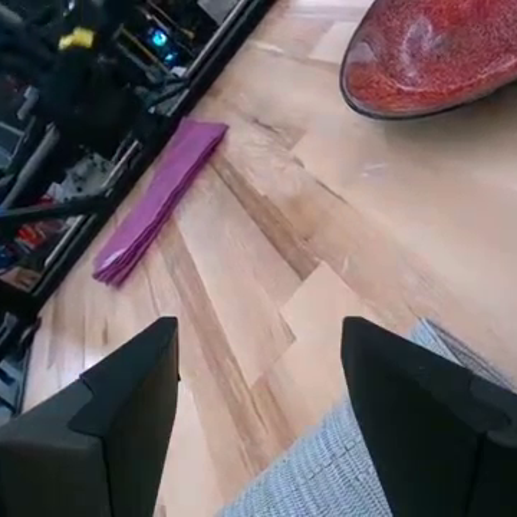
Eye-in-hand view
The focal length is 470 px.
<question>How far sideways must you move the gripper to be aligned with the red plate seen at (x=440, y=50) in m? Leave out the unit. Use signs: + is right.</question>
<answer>0.133</answer>
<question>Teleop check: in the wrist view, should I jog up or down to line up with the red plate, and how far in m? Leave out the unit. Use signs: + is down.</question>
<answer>-0.077</answer>
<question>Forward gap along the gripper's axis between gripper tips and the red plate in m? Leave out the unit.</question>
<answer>0.236</answer>
